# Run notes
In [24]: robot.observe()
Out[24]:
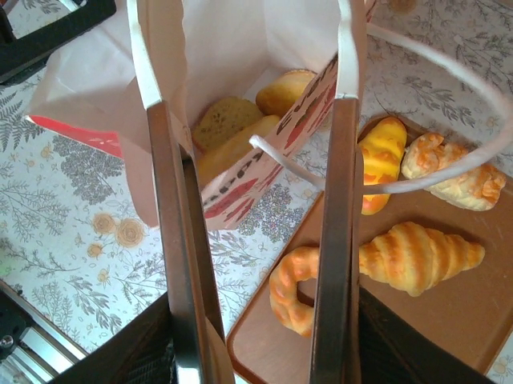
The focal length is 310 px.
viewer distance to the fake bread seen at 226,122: 35 cm
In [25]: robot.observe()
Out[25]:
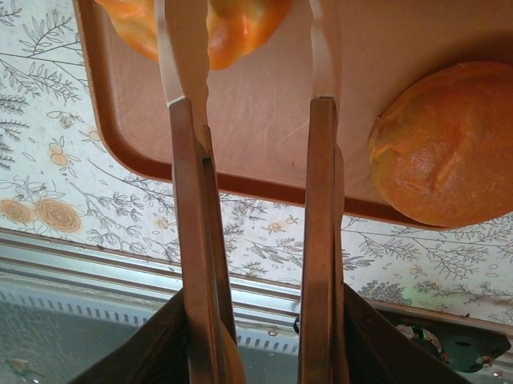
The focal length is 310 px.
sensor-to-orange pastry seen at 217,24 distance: 14 cm
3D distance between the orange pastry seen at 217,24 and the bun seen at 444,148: 12 cm
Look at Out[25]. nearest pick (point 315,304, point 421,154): Point 315,304
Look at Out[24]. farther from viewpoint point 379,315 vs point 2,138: Point 2,138
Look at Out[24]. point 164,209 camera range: 8 cm
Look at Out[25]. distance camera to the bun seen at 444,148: 15 cm
